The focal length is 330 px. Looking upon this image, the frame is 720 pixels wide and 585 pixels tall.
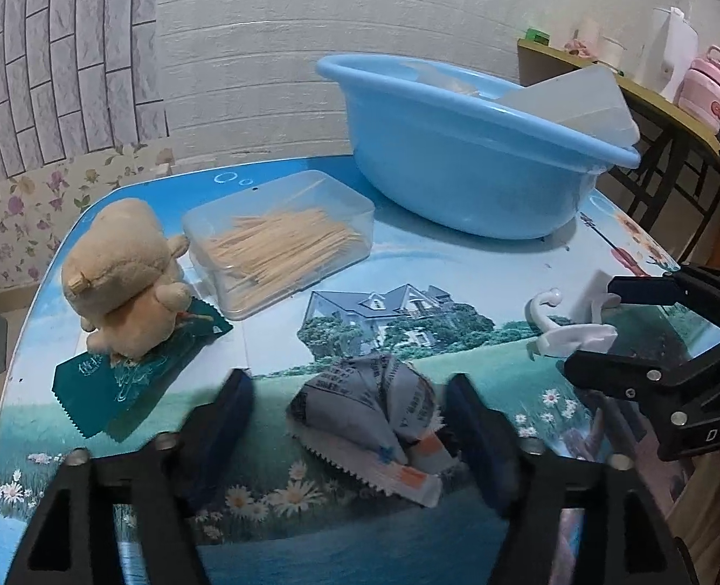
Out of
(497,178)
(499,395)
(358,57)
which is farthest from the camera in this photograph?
(358,57)

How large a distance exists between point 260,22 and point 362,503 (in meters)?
0.761

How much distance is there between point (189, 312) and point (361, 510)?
0.103 metres

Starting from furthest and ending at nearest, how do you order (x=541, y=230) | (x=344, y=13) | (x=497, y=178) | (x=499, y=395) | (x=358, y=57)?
(x=344, y=13) > (x=358, y=57) > (x=541, y=230) > (x=497, y=178) > (x=499, y=395)

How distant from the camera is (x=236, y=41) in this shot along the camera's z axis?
0.499 m

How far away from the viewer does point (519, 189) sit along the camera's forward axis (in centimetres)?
16.2

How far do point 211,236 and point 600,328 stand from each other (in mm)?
209

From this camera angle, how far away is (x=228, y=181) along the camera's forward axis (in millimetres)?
242

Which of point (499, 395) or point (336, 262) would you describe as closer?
point (499, 395)

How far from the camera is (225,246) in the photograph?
15.9cm

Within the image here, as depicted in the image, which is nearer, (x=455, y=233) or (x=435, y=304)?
(x=435, y=304)

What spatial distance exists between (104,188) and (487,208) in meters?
0.854

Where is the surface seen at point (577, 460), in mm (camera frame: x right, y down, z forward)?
(58, 44, 65)

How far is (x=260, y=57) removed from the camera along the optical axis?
54.5 centimetres

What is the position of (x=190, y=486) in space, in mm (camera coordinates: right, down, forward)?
(-39, 45, 59)

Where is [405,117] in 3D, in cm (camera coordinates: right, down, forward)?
(2.4, -9.0, 15.3)

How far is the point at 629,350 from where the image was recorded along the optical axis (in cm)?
15.2

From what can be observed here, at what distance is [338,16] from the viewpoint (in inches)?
20.52

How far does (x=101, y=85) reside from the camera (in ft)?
1.439

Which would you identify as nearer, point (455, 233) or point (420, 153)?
point (420, 153)

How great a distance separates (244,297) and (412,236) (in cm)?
11.0

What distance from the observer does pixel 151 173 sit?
642 millimetres

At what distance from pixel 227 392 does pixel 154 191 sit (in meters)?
0.218
